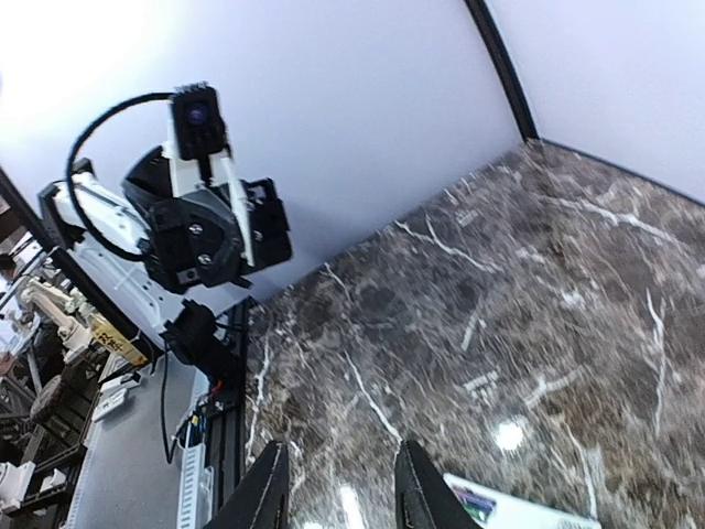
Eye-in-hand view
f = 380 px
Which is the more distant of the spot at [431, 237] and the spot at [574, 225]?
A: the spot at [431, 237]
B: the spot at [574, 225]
A

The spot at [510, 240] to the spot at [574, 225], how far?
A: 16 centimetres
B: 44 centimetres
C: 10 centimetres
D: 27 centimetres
C

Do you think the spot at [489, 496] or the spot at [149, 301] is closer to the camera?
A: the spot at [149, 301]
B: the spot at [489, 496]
B

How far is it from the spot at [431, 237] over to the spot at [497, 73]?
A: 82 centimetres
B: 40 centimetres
B

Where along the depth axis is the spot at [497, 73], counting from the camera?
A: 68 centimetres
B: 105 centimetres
A

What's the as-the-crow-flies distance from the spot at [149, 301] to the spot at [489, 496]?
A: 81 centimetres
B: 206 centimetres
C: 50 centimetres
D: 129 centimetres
C

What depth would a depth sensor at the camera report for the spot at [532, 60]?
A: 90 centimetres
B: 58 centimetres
B

